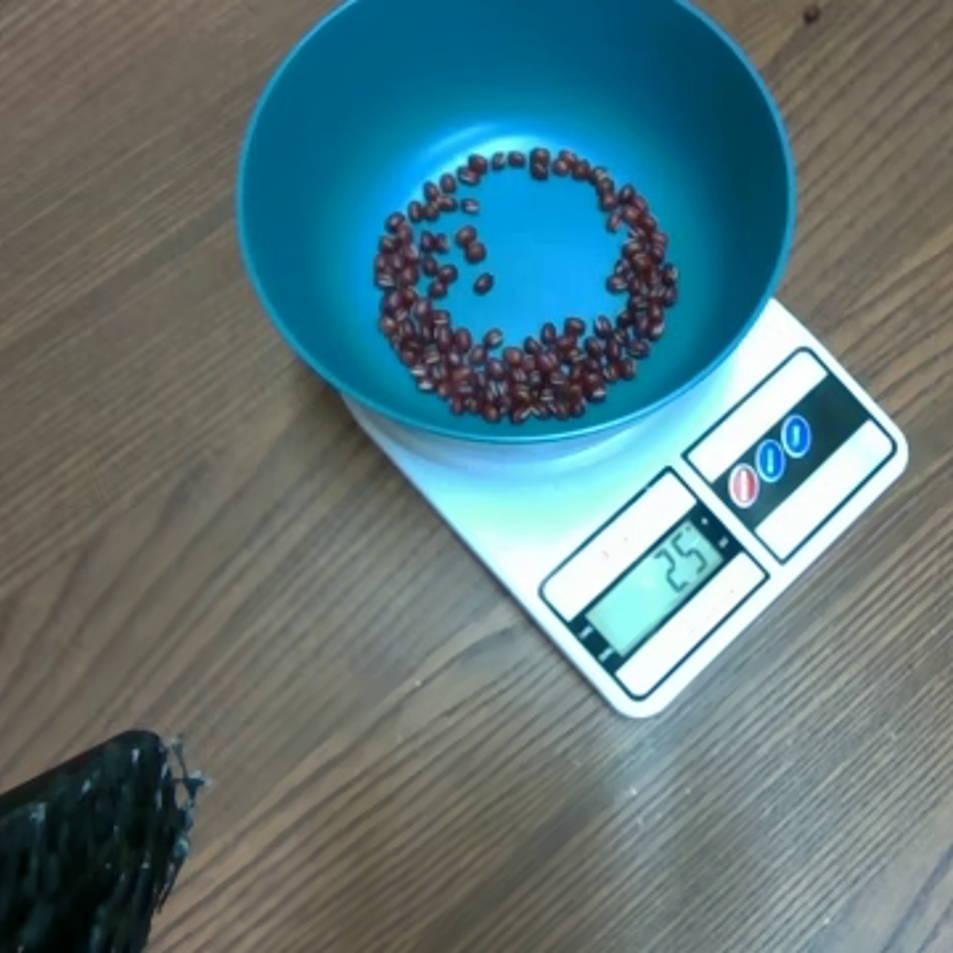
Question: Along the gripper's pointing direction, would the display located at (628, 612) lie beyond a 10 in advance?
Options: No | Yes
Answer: No

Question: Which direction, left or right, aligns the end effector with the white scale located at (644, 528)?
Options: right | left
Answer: right

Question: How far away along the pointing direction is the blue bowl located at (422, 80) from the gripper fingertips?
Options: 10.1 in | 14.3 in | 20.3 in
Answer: 10.1 in

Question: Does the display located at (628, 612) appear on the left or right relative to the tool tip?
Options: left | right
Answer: right

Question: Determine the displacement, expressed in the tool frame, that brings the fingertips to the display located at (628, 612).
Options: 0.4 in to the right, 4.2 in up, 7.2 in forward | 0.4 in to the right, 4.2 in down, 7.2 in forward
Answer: 0.4 in to the right, 4.2 in down, 7.2 in forward

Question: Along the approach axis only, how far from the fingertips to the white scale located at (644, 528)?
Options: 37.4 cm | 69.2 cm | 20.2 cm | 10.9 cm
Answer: 20.2 cm

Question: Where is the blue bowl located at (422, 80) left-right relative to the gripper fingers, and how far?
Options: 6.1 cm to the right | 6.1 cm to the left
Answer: 6.1 cm to the left

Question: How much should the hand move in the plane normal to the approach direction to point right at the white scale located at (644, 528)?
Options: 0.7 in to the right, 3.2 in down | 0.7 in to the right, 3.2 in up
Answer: 0.7 in to the right, 3.2 in down

